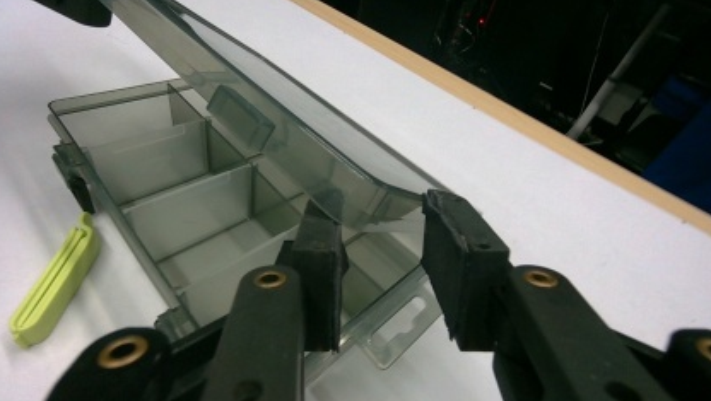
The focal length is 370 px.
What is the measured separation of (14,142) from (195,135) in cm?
11.9

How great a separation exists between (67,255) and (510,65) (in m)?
1.976

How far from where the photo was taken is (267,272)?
7.1 cm

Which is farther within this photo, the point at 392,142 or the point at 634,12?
the point at 634,12

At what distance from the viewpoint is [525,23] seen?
1.676m

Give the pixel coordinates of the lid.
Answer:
(274, 139)

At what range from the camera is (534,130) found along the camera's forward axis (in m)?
0.423

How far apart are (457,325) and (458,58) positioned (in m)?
1.939

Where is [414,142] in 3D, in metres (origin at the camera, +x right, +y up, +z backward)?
(0.050, 0.050, -0.317)

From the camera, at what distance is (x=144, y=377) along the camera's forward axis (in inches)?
1.97

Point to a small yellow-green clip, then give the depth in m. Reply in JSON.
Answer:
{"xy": [53, 285], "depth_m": 0.157}

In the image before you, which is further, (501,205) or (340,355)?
(501,205)

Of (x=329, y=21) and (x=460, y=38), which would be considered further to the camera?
(x=460, y=38)

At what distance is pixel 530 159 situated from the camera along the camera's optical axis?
0.331m

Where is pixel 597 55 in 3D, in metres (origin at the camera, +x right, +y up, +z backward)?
(0.990, 0.596, -1.514)

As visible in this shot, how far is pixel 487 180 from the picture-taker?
11.67 inches

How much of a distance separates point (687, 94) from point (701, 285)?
79.1 centimetres

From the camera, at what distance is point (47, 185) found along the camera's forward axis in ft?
0.686

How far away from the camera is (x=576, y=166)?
0.337m
